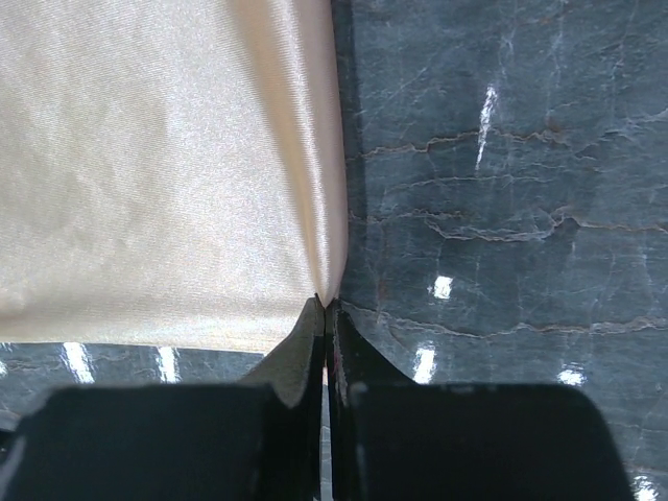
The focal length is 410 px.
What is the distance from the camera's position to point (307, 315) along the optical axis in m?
0.124

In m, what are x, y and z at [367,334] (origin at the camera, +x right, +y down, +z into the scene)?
(0.014, 0.033, 0.160)

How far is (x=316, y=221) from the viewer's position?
5.50 inches

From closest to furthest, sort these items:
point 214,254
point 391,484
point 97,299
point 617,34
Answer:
1. point 391,484
2. point 617,34
3. point 214,254
4. point 97,299

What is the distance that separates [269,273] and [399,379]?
84mm

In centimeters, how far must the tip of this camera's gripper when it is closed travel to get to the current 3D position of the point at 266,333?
3.3

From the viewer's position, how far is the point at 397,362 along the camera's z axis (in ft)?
0.537

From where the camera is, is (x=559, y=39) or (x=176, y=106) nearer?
(x=559, y=39)

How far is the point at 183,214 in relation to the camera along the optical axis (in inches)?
5.90

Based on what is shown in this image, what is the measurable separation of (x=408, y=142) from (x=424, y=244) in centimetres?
3.5

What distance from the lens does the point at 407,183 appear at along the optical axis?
0.426 ft

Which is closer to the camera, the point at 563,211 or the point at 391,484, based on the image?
the point at 391,484

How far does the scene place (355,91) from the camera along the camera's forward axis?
0.396 ft

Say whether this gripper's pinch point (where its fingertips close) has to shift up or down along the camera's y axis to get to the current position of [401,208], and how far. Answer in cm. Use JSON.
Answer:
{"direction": "up", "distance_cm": 3.5}

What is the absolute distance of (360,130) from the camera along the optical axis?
126mm

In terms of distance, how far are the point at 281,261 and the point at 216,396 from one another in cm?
11.7

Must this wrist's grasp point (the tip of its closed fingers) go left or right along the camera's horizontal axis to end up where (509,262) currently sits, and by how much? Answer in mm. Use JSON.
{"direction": "right", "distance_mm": 61}

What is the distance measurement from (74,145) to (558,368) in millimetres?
195

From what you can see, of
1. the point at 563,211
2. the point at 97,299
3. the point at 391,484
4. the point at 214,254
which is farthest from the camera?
the point at 97,299

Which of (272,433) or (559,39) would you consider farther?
(559,39)

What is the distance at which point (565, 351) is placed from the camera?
5.72 inches

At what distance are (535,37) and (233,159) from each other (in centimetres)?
9.5

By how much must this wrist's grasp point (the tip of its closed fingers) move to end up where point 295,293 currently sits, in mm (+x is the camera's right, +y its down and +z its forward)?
(-12, -5, 7)

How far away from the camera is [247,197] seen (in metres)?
0.142

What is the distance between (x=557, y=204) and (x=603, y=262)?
0.026 m

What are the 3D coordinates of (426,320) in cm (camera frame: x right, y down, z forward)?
(3.5, 2.6, 15.2)

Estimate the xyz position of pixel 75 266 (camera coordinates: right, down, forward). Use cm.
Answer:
(-10.8, 0.6, 17.1)
